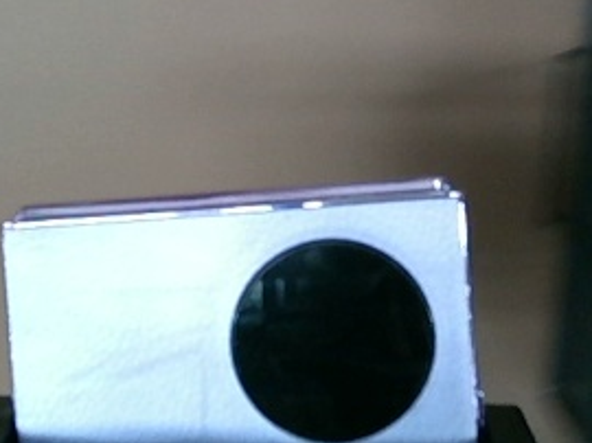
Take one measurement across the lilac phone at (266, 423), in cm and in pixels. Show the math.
Physical span: about 7.3 cm
Opposite edges: (23, 441), (478, 409)
Span in the image = sqrt((478 - 23)^2 + (441 - 409)^2) = 456 px
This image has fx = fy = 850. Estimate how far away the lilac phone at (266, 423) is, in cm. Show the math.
Distance = focal length * physical span / span in the image = 850 * 7.3 / 456 = 13.6 cm
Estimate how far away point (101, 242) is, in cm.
13.6
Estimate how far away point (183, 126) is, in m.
0.42
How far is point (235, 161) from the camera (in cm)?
42.6
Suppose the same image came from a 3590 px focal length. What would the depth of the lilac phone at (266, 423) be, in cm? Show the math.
Distance = focal length * physical span / span in the image = 3590 * 7.3 / 456 = 57.5 cm
